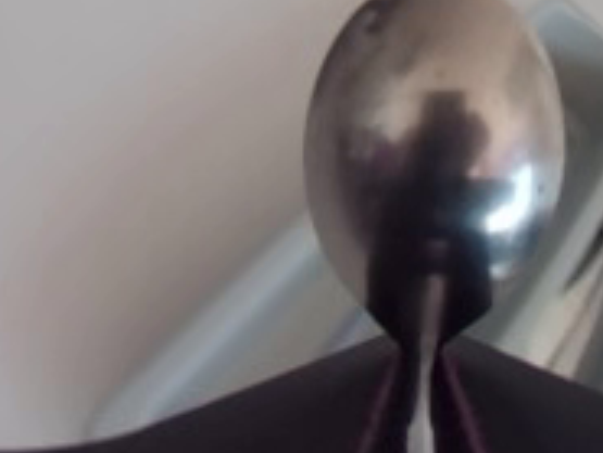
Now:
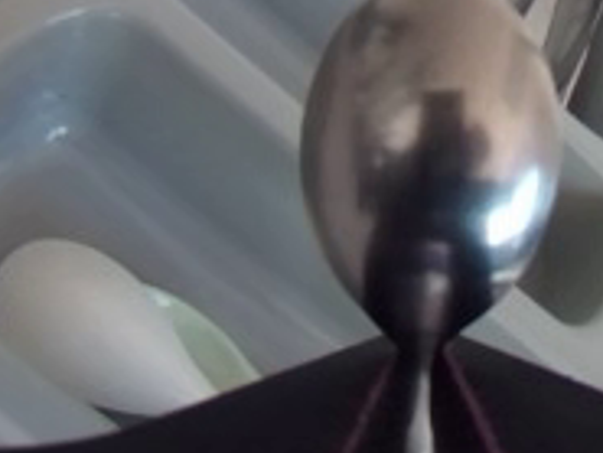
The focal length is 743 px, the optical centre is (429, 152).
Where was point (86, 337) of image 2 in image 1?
out of view
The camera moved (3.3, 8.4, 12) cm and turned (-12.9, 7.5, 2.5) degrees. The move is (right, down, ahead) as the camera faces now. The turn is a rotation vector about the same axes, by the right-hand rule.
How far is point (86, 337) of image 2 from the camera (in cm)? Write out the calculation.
In image 1: out of view, so can't triangulate
Depth by eye ≈ 12.2 cm
